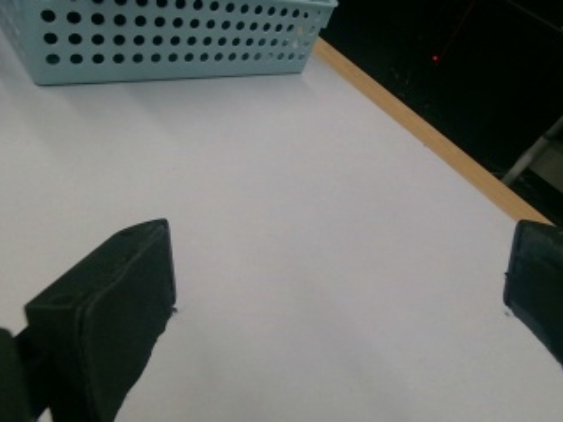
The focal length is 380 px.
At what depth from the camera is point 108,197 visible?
0.24 m

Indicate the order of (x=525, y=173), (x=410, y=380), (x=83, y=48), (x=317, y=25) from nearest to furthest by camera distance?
1. (x=410, y=380)
2. (x=83, y=48)
3. (x=317, y=25)
4. (x=525, y=173)

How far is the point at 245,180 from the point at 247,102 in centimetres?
10.9

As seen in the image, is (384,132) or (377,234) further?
(384,132)

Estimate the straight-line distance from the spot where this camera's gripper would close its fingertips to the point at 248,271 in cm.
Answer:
12.8

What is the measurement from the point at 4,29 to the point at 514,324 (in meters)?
0.45

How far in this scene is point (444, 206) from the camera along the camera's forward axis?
341 mm

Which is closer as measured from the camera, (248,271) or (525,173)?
(248,271)

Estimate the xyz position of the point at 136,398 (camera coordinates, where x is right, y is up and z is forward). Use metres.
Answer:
(-0.063, -0.081, 0.169)

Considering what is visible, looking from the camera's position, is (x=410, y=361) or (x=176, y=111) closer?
(x=410, y=361)

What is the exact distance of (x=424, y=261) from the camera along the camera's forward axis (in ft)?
0.93

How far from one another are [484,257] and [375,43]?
4.822 ft

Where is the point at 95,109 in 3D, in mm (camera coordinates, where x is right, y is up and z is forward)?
(-137, 75, 292)

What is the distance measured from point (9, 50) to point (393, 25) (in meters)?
1.48

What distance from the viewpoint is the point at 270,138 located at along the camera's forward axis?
0.33 meters

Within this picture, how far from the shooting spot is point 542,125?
1397 millimetres

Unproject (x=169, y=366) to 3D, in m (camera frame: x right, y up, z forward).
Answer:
(-0.052, -0.073, 0.182)

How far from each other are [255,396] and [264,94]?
0.941 ft

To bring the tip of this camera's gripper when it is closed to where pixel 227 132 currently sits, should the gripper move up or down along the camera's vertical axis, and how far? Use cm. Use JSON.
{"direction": "up", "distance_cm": 7.2}

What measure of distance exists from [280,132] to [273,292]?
0.17 metres

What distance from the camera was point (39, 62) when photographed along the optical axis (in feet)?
0.91

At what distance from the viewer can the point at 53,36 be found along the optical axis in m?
0.28

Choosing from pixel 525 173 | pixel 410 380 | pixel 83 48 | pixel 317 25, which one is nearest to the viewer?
pixel 410 380

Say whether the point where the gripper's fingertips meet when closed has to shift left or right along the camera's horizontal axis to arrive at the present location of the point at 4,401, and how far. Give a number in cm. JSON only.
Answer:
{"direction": "left", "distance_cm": 5.2}

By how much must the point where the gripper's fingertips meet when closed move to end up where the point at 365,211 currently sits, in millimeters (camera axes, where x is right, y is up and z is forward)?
(51, 6, 191)

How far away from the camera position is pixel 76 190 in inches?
9.31

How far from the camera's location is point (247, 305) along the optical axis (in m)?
0.22
